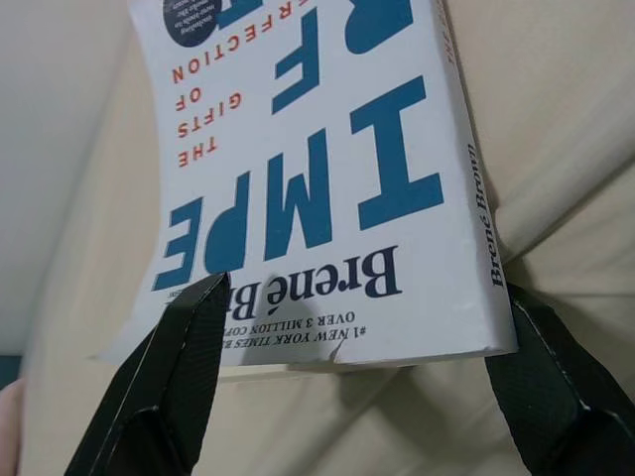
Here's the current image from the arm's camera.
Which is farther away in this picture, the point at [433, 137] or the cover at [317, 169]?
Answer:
the cover at [317, 169]
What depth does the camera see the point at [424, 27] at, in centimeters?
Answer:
10.8 centimeters
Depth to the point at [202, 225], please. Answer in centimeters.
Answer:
15.3 centimeters
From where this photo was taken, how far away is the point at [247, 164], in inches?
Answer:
6.0 inches
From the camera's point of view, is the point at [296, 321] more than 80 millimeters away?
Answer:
yes
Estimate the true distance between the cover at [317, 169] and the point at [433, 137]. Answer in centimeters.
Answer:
3.9 centimeters
